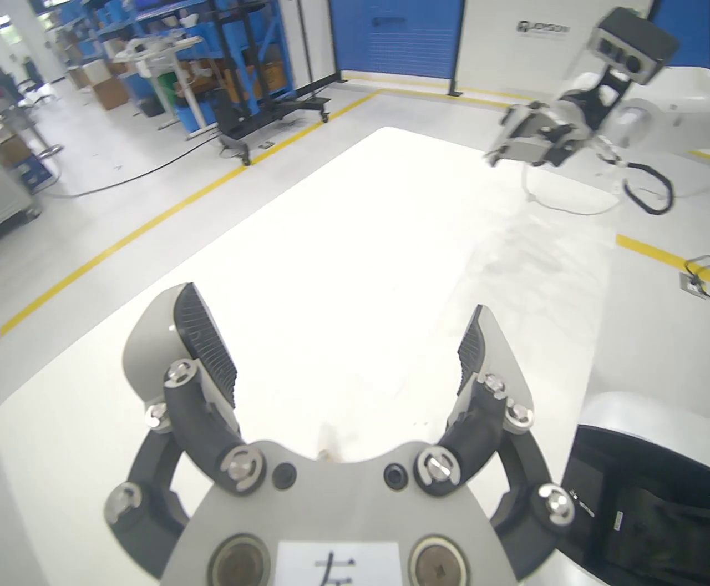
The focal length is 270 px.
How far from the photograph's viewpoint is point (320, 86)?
322.7 cm

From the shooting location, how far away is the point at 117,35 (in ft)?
10.985

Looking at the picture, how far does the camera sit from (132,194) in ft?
6.798

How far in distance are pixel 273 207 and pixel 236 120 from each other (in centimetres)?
220.3

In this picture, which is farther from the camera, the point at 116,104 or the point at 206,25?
the point at 116,104

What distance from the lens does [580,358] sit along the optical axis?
32.6cm

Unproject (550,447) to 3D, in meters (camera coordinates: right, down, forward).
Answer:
(0.220, 0.165, 0.270)

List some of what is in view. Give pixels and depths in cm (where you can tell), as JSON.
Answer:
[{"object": "dark logo sign", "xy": [541, 26], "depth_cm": 198.4}, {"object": "white label", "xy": [337, 562]}, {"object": "white wall panel", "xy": [499, 51], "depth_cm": 229.7}]

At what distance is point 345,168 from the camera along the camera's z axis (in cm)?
62.2

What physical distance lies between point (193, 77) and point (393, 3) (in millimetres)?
2177

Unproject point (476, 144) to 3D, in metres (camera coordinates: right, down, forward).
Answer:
(1.056, -1.211, 2.091)

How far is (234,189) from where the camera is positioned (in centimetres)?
196.3

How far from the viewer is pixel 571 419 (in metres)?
0.285

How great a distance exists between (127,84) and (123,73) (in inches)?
14.22

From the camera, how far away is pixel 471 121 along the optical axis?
7.702 feet

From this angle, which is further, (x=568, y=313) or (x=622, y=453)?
(x=622, y=453)

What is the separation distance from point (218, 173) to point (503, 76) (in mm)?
2833

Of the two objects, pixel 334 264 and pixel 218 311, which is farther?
pixel 334 264
